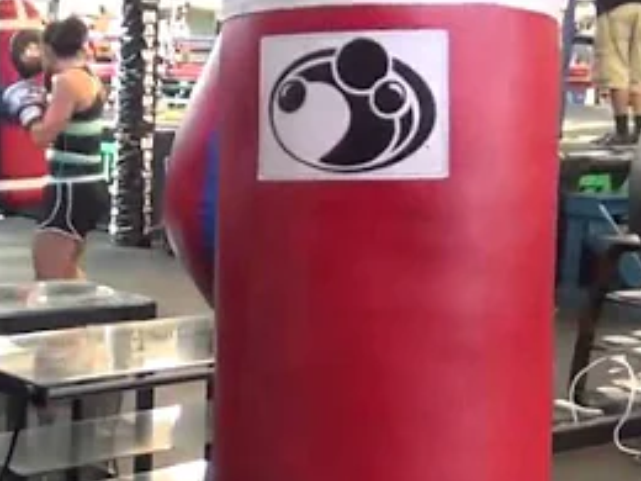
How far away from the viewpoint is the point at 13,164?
5256 millimetres

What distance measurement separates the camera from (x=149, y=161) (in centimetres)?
979

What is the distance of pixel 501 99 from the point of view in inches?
55.7

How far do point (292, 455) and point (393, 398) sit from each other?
110 millimetres

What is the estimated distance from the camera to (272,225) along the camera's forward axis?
1.42 meters

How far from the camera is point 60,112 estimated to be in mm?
5669

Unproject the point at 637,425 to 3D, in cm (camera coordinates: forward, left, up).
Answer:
(572, -114, -67)

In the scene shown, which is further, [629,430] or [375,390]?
[629,430]

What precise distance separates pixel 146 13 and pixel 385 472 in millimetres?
8005

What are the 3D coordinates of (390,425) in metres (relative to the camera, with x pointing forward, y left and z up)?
(1.40, -0.06, -0.17)

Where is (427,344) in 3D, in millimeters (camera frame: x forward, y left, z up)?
(1396, -95, -93)

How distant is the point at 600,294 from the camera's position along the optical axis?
5878mm

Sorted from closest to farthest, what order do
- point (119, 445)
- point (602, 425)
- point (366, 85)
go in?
point (366, 85)
point (119, 445)
point (602, 425)

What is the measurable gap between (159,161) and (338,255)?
854 centimetres

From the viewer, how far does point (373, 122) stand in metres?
1.37

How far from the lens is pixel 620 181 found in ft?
27.2

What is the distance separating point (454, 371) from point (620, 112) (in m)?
7.56

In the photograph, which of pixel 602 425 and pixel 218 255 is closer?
pixel 218 255

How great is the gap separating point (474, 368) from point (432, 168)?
0.19 metres

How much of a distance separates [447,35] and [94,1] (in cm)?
1524

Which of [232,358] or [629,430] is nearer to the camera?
[232,358]

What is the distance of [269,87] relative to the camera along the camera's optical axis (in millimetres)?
1426

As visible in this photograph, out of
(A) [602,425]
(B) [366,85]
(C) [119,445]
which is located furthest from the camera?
(A) [602,425]
